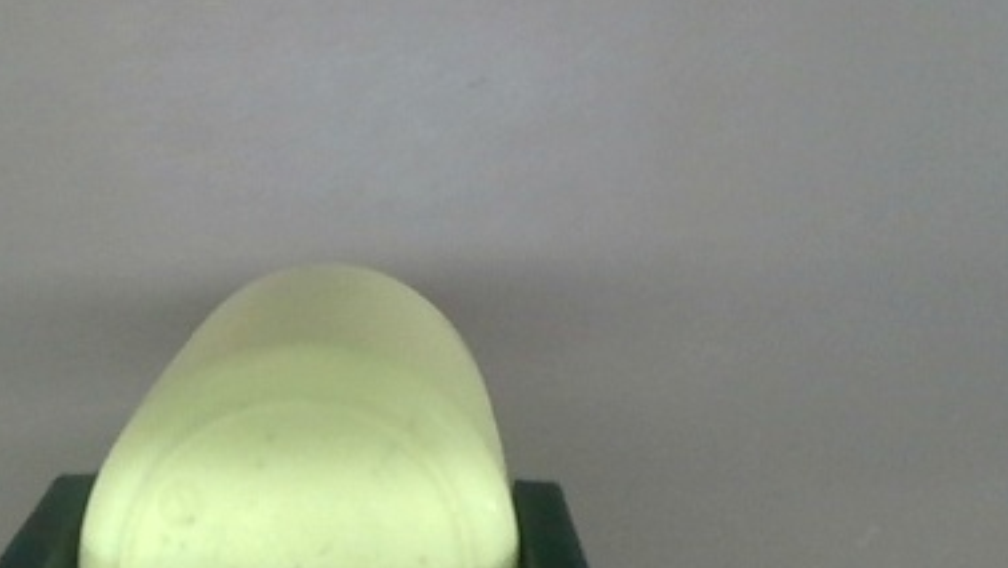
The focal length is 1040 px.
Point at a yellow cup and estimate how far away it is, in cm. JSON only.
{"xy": [302, 534], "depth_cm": 12.3}
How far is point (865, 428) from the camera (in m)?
0.38
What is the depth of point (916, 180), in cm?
38.4
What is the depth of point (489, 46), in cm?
38.3
